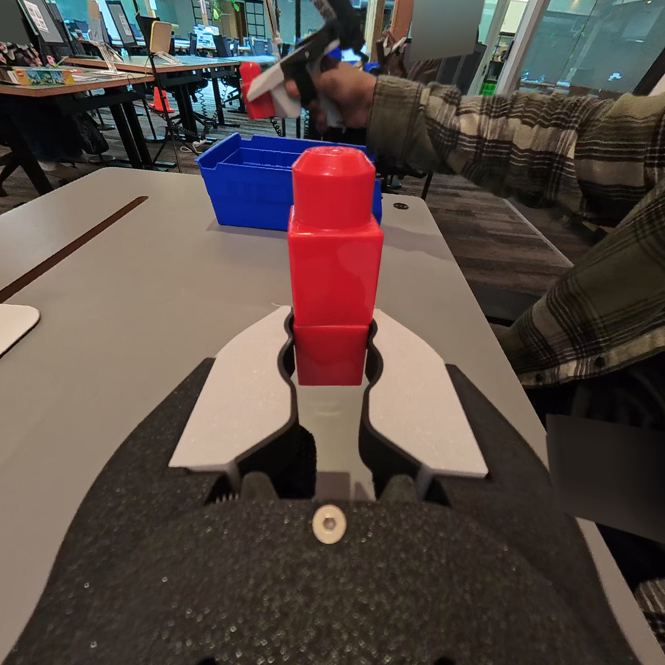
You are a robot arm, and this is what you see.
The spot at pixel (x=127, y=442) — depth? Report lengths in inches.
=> About 2.6 in from the camera.
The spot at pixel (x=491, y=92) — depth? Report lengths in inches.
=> About 147.8 in from the camera.
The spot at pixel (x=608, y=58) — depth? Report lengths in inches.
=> About 87.3 in from the camera.
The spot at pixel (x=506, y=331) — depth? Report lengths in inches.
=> About 17.3 in from the camera.
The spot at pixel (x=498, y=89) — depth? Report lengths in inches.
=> About 124.7 in from the camera.
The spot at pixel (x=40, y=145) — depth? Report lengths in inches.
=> About 79.3 in from the camera.
